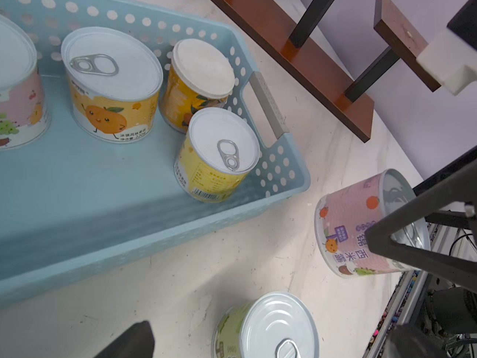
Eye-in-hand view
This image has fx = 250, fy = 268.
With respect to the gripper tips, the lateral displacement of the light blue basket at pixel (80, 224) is 16.3cm to the left.
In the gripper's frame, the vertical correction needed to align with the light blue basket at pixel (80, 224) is 2.6cm down.
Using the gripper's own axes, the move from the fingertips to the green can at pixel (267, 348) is 0.5cm to the left, 9.7cm down and 6.0cm forward.
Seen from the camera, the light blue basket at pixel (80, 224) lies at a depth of 20.9cm.
